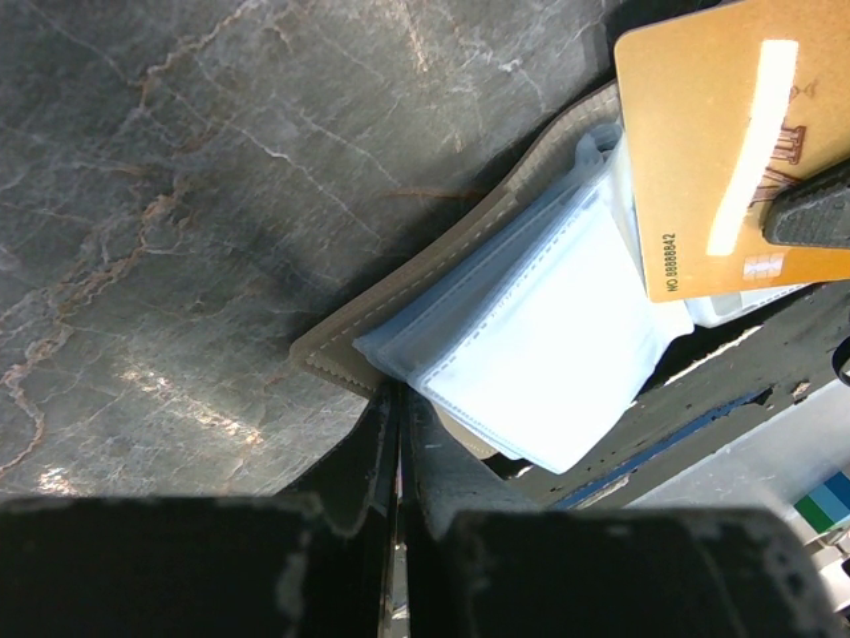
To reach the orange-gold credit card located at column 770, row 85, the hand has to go right.
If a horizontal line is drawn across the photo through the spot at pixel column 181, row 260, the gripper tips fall below it.
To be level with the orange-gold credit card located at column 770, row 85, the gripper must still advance 0.017 metres.
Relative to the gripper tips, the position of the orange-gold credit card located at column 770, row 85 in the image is higher.
